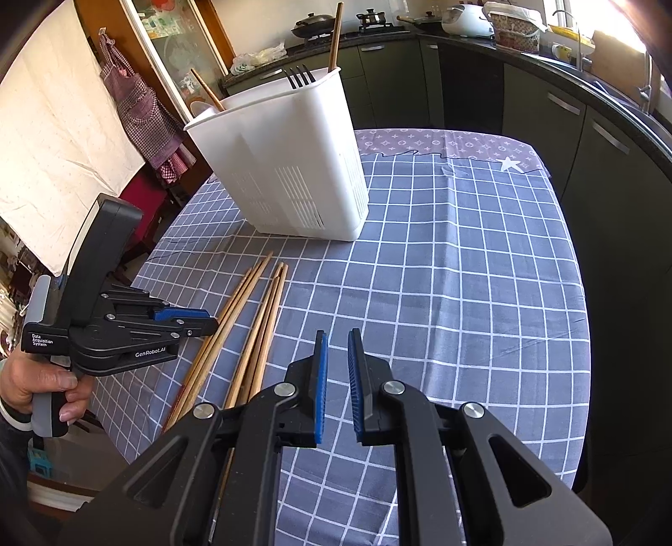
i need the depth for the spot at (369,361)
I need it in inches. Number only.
3.7
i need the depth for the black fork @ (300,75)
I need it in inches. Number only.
6.5
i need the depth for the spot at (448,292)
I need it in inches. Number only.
7.8
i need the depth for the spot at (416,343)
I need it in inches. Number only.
7.3
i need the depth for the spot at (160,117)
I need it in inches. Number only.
33.3
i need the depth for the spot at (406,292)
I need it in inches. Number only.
8.3
